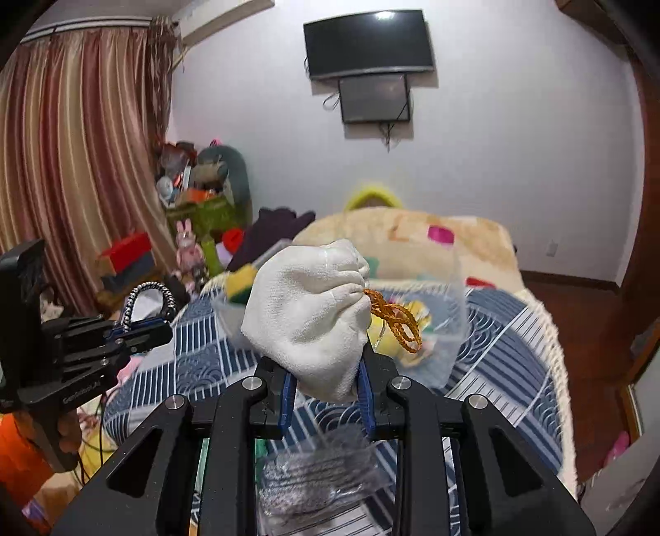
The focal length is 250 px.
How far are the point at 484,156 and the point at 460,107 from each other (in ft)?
1.027

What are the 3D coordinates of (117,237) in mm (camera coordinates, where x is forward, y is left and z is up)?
(1336, 1424, 256)

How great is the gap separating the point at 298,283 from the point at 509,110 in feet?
5.338

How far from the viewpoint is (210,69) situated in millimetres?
1332

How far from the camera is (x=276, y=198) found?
5.724 feet

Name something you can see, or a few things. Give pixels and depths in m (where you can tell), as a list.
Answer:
- white drawstring pouch (307,317): 0.092 m
- orange cord (395,322)

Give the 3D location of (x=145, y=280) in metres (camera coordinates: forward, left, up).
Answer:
(0.983, 0.822, -0.028)

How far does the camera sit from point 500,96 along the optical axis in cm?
89.3

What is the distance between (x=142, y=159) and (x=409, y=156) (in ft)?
5.939

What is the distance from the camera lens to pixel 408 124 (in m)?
1.208

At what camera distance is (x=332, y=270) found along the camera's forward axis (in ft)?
0.330

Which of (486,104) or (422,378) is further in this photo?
(486,104)

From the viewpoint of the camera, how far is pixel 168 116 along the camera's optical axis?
5.173 ft

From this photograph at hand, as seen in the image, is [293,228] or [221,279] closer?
[221,279]

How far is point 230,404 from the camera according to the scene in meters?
0.067

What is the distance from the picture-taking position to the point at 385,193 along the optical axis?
1.454 m

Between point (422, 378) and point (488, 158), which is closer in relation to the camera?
point (422, 378)

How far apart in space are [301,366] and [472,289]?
0.938 ft
